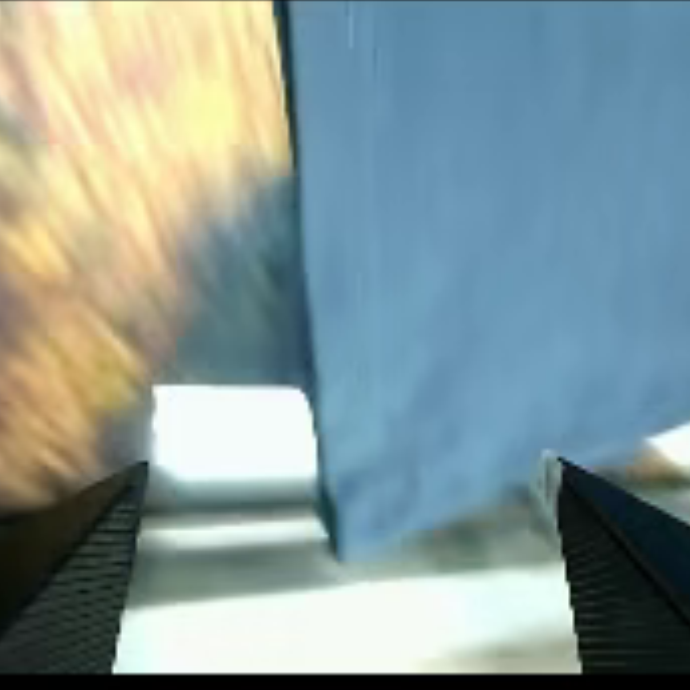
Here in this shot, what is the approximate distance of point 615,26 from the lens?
0.798 feet

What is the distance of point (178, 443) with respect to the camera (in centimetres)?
27.4

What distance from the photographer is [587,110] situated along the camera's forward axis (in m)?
0.254

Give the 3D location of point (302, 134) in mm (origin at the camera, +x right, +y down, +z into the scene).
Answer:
(-10, -50, 229)

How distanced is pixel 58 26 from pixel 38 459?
11.8 centimetres

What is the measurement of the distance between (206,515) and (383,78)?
14.1 cm

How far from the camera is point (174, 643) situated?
1.021 feet

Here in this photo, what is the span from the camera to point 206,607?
30.9 centimetres

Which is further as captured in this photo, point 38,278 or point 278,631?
point 278,631

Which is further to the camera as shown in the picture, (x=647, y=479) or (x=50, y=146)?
(x=647, y=479)

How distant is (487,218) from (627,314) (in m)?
0.071

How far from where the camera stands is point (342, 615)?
33.7 centimetres

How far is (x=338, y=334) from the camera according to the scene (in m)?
0.271

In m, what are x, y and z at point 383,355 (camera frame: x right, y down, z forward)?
(0.011, 0.003, 0.281)

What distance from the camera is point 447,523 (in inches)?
13.19

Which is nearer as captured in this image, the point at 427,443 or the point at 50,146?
the point at 50,146

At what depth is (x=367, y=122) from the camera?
9.20 inches

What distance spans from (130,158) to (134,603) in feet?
0.483

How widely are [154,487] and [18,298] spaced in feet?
0.248

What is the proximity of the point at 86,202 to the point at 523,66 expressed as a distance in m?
0.112

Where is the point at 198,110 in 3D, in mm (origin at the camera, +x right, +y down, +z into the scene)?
(-33, -52, 215)
